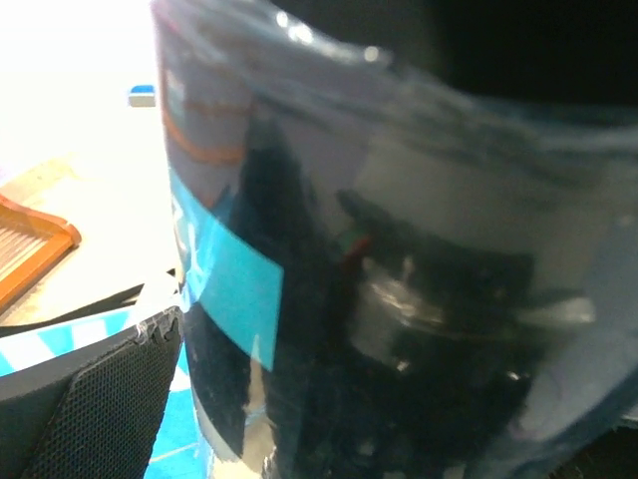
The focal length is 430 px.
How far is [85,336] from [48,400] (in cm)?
37.9

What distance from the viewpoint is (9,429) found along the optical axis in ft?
0.231

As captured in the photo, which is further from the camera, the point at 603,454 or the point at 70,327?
the point at 70,327

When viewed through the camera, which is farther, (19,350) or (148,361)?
(19,350)

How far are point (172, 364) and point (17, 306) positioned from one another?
0.414 meters

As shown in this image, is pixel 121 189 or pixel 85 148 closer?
pixel 121 189

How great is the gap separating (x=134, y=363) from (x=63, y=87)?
2.263 feet

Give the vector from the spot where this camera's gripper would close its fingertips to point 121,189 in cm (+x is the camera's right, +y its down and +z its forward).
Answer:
(-27.2, -9.6, 45.4)

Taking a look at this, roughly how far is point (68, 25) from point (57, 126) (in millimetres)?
145

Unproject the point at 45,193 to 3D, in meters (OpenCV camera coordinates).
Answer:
(-0.366, -0.062, 0.590)

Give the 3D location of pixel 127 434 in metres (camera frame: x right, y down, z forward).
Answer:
(-0.048, 0.049, 0.109)

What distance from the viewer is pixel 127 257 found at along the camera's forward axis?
509 mm

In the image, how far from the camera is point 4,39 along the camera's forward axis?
1.841ft

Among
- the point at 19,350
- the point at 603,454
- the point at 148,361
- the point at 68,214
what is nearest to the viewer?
the point at 603,454

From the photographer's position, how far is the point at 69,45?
644mm

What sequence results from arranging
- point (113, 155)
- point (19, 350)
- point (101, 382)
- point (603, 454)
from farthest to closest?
point (113, 155) > point (19, 350) > point (101, 382) > point (603, 454)

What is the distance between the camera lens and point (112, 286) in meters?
0.478

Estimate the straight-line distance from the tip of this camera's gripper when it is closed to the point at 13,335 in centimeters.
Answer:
38.0

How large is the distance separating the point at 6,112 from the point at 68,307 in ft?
1.041

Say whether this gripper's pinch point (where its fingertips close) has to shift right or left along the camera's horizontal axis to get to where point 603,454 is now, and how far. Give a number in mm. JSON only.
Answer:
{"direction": "right", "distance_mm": 44}

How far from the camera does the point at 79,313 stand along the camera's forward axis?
17.61 inches

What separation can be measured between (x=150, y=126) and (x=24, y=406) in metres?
0.723

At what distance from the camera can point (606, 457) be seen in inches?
2.45

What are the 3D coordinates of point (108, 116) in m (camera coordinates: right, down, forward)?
(-0.356, -0.208, 0.741)

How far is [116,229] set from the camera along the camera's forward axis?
54.5 cm

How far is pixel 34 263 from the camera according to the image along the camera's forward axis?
468 mm

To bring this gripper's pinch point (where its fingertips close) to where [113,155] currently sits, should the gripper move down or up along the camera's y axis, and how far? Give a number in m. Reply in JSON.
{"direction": "up", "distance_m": 0.153}
